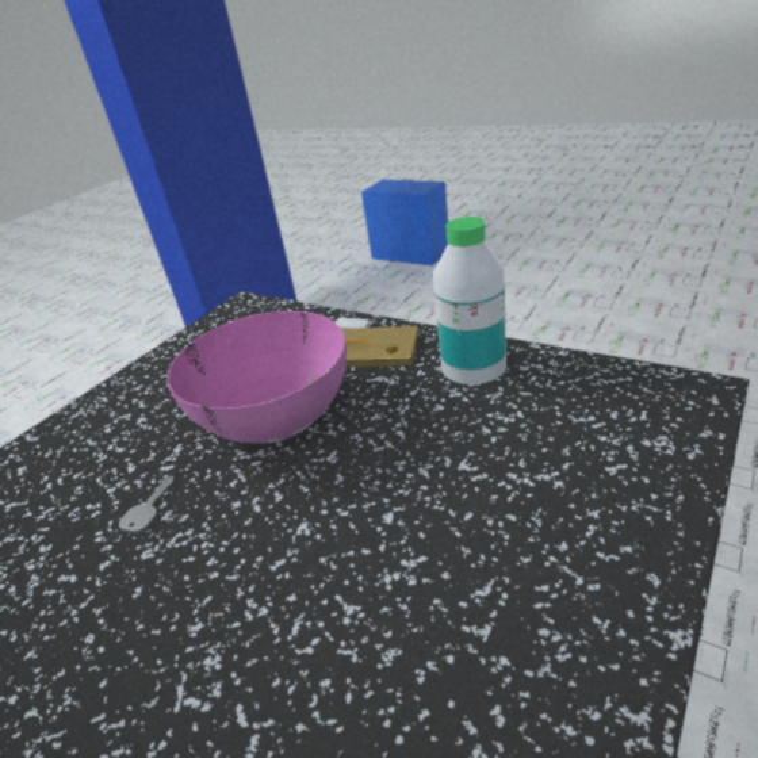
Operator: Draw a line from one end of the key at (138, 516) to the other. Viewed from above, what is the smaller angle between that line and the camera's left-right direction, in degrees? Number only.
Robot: 72
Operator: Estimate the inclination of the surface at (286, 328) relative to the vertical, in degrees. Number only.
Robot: 13
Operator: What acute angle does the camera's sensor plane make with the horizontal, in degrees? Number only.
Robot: 56
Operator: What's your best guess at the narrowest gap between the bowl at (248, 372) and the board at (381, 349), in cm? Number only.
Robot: 2.6
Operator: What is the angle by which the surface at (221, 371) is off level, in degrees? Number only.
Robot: 59
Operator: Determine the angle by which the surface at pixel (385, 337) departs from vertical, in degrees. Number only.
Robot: 90
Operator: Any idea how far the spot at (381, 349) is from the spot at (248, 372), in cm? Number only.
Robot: 12.6
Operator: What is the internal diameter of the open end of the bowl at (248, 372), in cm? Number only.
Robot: 14.2
